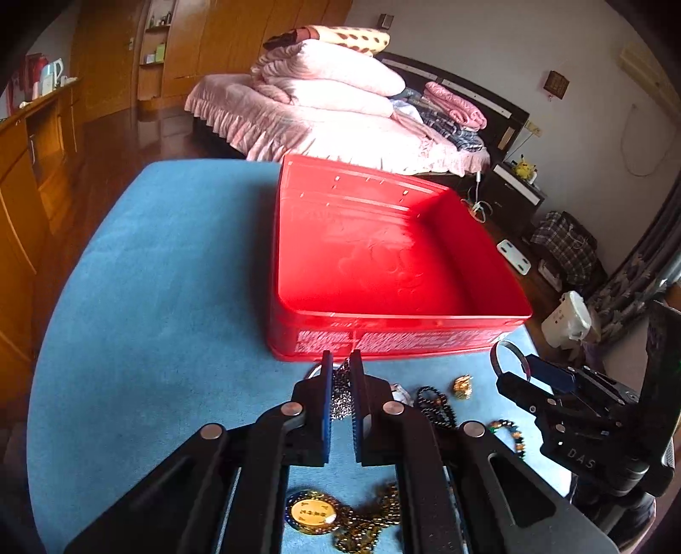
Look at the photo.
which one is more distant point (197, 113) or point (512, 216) The more distant is point (512, 216).
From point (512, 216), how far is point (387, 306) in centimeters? Around 208.1 cm, point to point.
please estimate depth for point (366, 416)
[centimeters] That's 8.0 cm.
